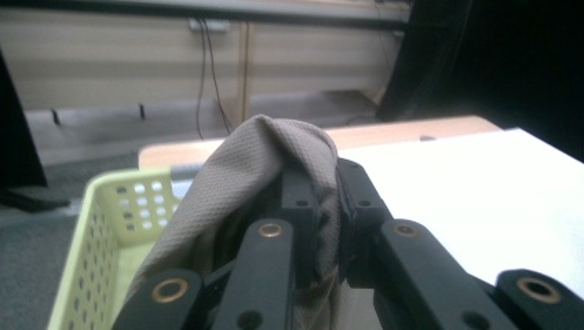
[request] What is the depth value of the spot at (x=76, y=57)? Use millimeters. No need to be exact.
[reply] 1119 millimetres.
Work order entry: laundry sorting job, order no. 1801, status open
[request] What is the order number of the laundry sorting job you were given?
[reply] The laundry sorting job is order number 1801.
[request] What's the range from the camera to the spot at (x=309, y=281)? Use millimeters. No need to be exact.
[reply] 79 millimetres.
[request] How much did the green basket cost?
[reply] I can't tell from the photo.
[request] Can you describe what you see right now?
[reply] My gripper is holding a greyish-brown cloth, with a light green perforated basket on the left and a table with a white surface on the right.
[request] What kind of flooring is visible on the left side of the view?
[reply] Dark grey, carpet-like flooring.
